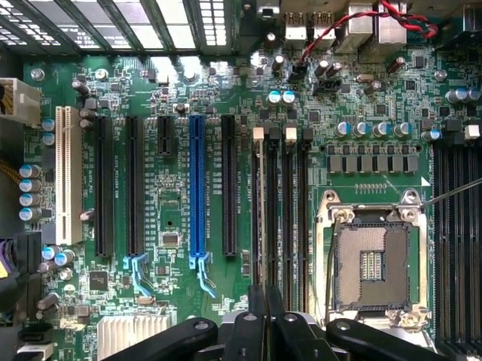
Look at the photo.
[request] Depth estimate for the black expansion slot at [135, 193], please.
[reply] 19.1 centimetres.
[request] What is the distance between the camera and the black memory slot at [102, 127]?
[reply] 18.8 centimetres.
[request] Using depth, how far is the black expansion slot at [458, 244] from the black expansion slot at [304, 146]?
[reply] 12.7 centimetres.
